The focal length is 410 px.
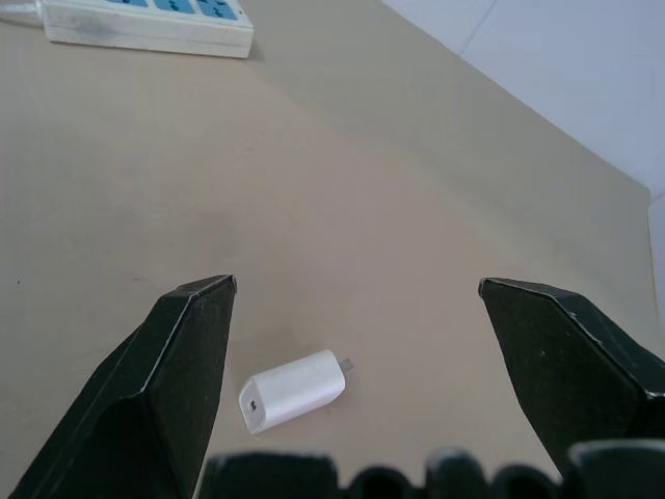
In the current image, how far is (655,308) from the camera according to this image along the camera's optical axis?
1.551ft

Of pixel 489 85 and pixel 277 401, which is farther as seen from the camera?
pixel 489 85

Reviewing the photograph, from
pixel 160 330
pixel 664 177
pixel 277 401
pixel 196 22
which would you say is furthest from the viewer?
pixel 664 177

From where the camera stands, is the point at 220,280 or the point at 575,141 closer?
the point at 220,280

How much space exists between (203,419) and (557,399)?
65mm

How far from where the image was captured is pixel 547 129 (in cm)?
72.3

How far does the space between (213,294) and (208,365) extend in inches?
0.58

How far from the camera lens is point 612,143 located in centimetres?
66.3

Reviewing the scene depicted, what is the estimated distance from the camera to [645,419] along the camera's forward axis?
57mm

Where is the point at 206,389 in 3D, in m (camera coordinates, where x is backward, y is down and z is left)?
(-0.081, 0.028, 0.024)

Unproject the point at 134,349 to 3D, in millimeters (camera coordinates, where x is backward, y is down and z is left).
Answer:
(-64, 16, 30)

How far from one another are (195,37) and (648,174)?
2.331 feet

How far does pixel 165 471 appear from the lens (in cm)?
6.3

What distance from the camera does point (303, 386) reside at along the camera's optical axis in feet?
0.682

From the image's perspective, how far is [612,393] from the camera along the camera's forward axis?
0.200ft

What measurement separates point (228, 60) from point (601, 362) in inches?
17.21

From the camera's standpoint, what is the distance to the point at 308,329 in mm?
253

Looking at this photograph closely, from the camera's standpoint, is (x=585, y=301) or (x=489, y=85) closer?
(x=585, y=301)

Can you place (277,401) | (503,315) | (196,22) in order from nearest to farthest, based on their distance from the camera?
(503,315) < (277,401) < (196,22)

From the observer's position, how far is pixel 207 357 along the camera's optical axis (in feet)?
0.270

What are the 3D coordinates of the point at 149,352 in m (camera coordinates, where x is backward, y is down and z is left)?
(-0.063, 0.016, 0.028)
